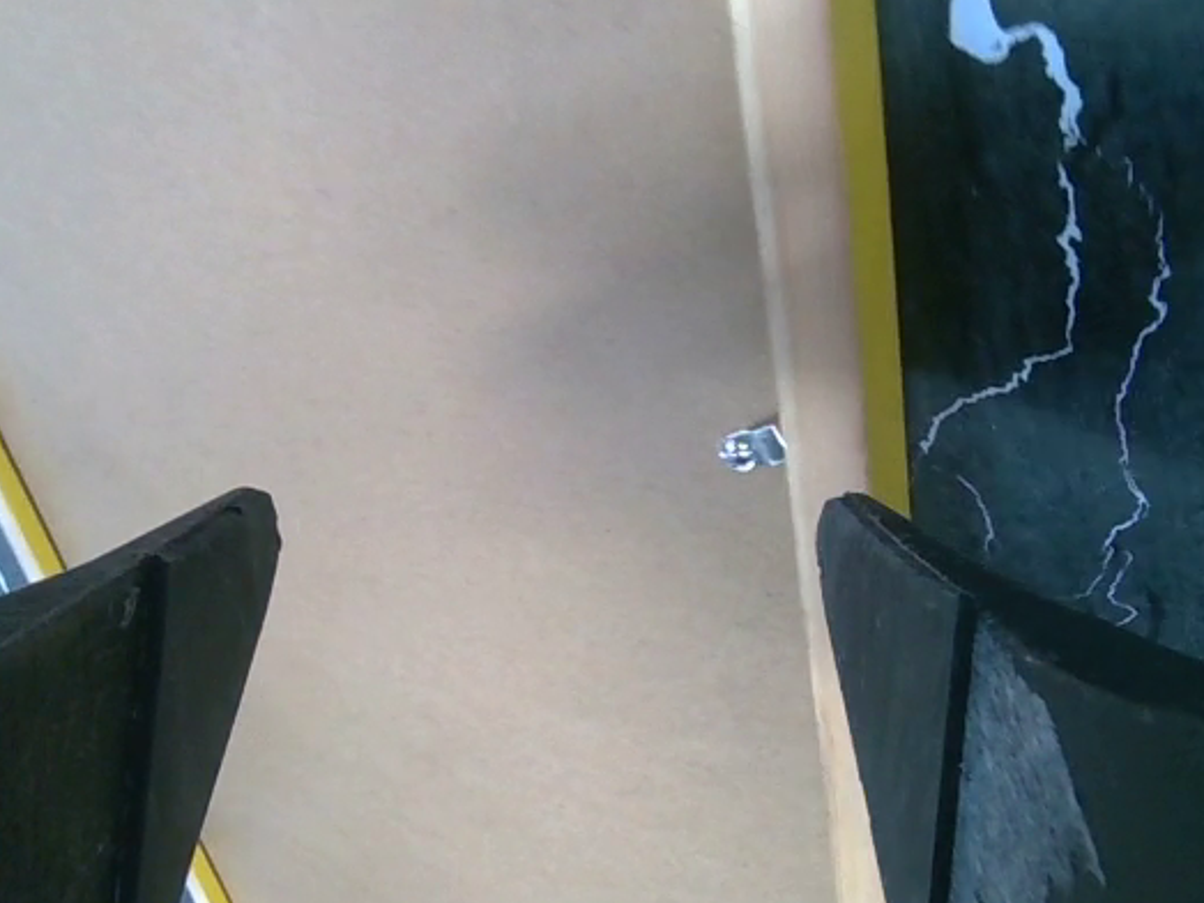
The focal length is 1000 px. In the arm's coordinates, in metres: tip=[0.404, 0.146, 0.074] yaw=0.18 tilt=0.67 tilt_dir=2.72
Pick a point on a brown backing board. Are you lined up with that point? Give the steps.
Brown backing board: pixel (330, 187)
Where the gripper would land if lowered vertically: (717, 357)
Offset right in the image ~ -0.095 m
Offset up in the image ~ 0.019 m
Image right, in the arm's axes = (cos(yaw), sin(yaw)) = (cos(0.18), sin(0.18)) = (0.984, 0.179)
Image up, in the arm's axes = (-sin(yaw), cos(yaw)) = (-0.179, 0.984)
Move = offset right * image right + offset up * image up = -0.095 * (0.984, 0.179) + 0.019 * (-0.179, 0.984) = (-0.097, 0.002) m
Target = tip + move = (0.404, 0.146) + (-0.097, 0.002) = (0.307, 0.148) m
Distance to move = sqrt((-0.097)**2 + 0.002**2) = 0.097 m
Lined up (within 0.02 m)? 0.097 >= 0.02, so no
